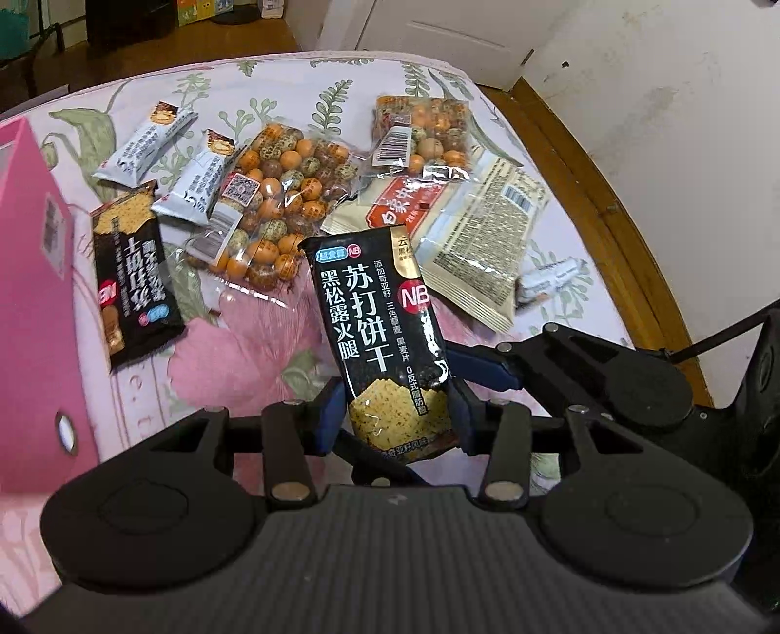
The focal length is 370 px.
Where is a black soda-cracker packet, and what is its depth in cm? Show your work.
Position in the image: (372, 291)
Opposite edges: (354, 233), (420, 458)
Size in the image = sqrt((420 - 354)^2 + (458 - 233)^2) = 234 px
True size ≈ 11.0 cm
Distance = focal length * true size / size in the image = 370 * 11.0 / 234 = 17.4 cm
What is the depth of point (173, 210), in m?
0.212
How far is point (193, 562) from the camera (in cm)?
3.8
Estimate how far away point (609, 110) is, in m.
1.165
